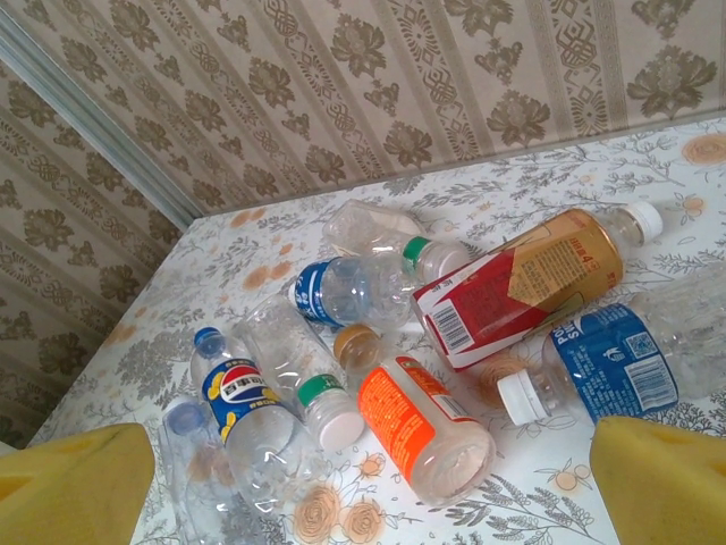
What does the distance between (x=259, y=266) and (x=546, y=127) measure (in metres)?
0.394

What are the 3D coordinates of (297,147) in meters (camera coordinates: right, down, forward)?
(-0.100, -0.182, 0.646)

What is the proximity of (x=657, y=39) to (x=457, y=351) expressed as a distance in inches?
13.29

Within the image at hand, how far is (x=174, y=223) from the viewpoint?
2.809 ft

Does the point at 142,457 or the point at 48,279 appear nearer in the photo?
the point at 142,457

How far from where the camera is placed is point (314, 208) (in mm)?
632

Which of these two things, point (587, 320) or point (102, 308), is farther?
point (102, 308)

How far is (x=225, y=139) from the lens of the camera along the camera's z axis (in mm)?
687

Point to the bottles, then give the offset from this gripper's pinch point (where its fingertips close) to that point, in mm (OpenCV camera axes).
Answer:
(424,420), offset (34, 53, 172)

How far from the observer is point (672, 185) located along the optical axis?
0.365 m

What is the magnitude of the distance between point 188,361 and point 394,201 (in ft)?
1.045

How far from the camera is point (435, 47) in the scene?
0.462 metres

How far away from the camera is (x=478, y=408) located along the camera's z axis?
0.323 metres

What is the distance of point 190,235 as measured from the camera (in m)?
0.788

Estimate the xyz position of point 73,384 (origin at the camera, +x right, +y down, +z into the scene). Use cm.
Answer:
(-47.0, 18.0, 70.2)

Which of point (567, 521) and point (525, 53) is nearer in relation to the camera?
point (567, 521)

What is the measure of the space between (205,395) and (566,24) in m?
0.470

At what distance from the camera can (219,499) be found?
14.97 inches
